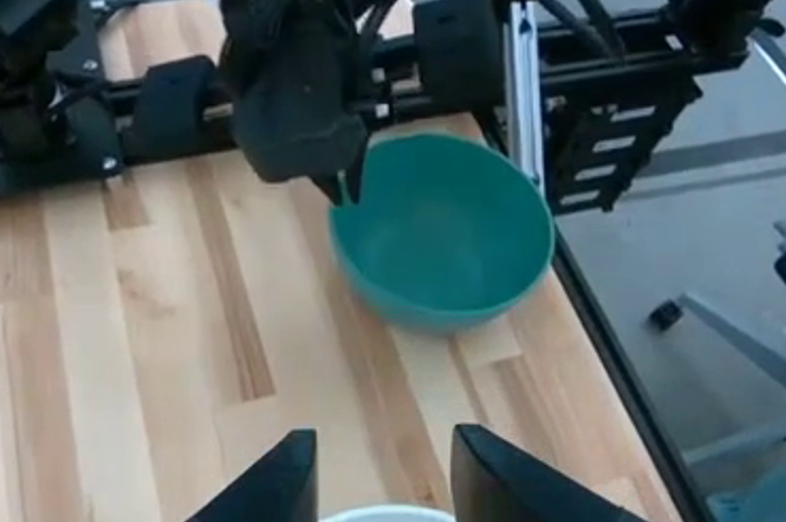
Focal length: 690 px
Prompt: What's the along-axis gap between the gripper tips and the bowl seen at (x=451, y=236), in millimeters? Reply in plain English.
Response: The approach depth from the fingertips to the bowl seen at (x=451, y=236) is about 413 mm.

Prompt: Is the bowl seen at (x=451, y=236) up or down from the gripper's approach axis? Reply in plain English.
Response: In the gripper frame, the vertical direction toward the bowl seen at (x=451, y=236) is down.

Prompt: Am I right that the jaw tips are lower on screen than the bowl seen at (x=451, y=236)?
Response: Yes.

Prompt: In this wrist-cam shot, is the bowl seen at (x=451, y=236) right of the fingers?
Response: Yes

